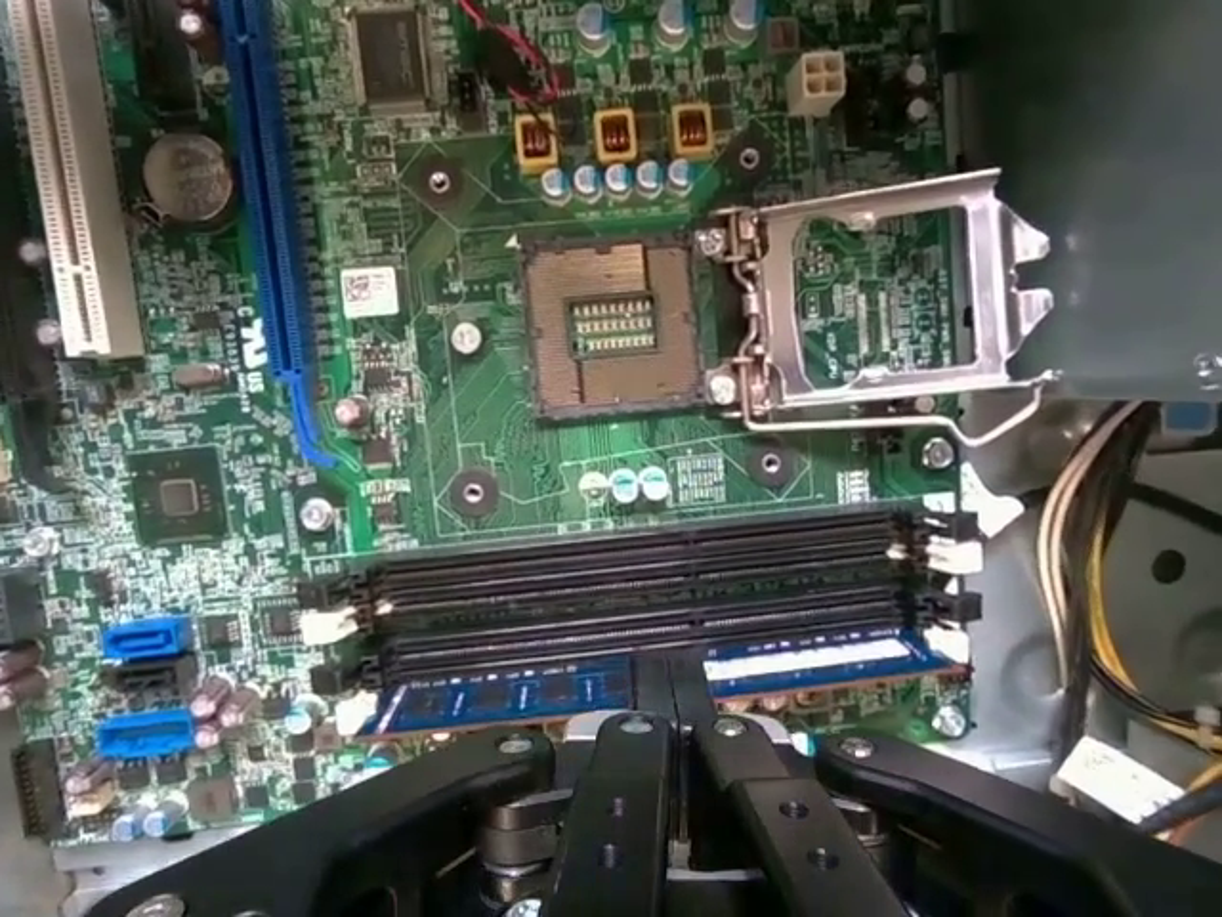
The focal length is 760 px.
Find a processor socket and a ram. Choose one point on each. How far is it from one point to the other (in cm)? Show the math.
Processor socket: at (611, 327), depth ~ 18.5 cm
Ram: at (516, 692), depth ~ 17.6 cm
Offset across the image ~ 8.9 cm
Depth offset = 18.5 - 17.6 = 0.9 cm
Straight-line distance = sqrt(offset across the image**2 + depth offset**2) = sqrt(8.9**2 + 0.9**2) = 8.9 cm
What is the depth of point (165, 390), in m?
0.181
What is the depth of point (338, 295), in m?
0.181
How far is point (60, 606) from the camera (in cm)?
18.5
